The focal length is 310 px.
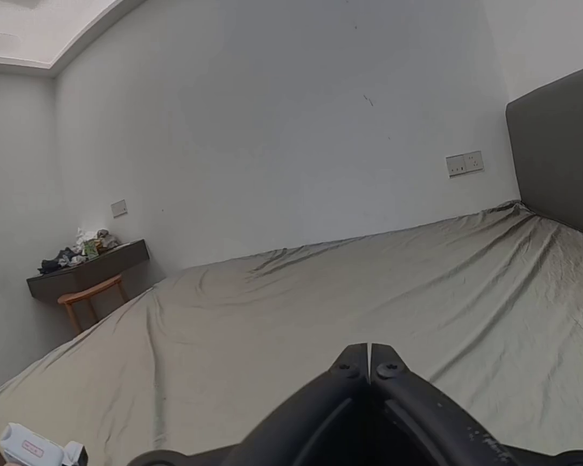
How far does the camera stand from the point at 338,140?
143.7cm

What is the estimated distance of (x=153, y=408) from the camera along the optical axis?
1.852 ft

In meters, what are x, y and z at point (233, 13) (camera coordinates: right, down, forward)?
(-0.412, -1.219, 1.460)

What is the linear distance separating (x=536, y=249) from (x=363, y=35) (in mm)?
1252

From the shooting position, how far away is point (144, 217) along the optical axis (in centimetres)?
196.6

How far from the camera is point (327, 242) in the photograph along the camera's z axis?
1574 millimetres

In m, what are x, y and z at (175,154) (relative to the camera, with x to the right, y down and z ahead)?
(-0.718, -0.454, 1.766)

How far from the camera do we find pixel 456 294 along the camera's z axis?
2.161ft

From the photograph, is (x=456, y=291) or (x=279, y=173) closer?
(x=456, y=291)

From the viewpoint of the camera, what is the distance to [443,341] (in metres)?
0.515

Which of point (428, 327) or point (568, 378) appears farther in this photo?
point (428, 327)

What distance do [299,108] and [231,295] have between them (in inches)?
37.15

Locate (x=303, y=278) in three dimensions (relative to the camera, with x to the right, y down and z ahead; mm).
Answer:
(40, 169, 1147)

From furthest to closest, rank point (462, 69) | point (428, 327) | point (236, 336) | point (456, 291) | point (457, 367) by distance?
point (462, 69), point (236, 336), point (456, 291), point (428, 327), point (457, 367)

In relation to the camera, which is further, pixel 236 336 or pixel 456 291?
pixel 236 336

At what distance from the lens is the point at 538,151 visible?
0.842 m

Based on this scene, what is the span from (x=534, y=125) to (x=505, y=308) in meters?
0.773

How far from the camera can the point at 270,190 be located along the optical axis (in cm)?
161.3

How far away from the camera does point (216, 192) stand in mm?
1726

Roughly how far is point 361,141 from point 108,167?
1794 millimetres

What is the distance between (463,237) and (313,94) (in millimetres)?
984

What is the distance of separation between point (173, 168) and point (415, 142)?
4.568 ft

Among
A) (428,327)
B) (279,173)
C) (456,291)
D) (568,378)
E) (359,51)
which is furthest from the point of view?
(279,173)
